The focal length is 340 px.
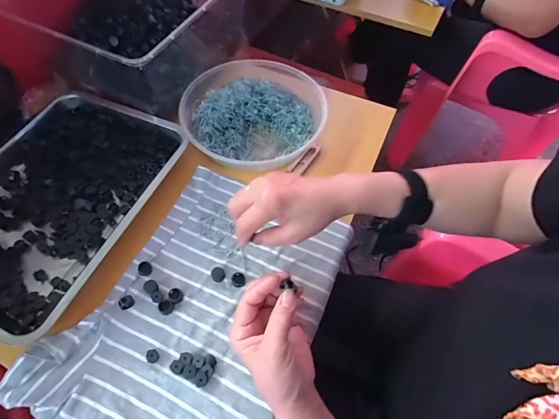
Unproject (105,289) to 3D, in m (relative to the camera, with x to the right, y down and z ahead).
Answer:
(-0.225, 0.103, 0.419)

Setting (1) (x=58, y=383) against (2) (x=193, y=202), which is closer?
(1) (x=58, y=383)

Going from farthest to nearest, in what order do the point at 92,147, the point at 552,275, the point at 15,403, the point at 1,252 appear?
the point at 92,147 → the point at 1,252 → the point at 15,403 → the point at 552,275

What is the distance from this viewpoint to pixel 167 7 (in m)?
0.57

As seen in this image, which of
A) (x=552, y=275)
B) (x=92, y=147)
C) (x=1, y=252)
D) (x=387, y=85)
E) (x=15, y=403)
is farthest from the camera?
(x=387, y=85)

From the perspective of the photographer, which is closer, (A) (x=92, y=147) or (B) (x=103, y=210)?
(B) (x=103, y=210)

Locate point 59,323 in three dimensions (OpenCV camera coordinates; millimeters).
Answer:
(-260, 135, 379)

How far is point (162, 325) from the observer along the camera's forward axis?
0.39 m

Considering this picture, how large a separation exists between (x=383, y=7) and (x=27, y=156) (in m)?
0.83

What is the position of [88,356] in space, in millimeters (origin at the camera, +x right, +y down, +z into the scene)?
(-214, 165, 362)

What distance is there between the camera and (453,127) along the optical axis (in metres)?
1.42

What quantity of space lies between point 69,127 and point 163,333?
14.51 inches

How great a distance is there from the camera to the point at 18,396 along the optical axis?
13.16 inches

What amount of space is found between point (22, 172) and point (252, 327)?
1.368 feet

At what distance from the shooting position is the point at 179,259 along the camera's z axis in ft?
1.41

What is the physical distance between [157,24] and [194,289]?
1.443 feet

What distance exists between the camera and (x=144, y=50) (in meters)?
0.54

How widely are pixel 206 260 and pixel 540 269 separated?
331mm

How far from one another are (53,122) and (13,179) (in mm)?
115

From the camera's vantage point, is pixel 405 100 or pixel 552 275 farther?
pixel 405 100

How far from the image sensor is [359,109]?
596 millimetres

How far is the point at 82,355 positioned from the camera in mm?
361

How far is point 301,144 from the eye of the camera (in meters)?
0.53
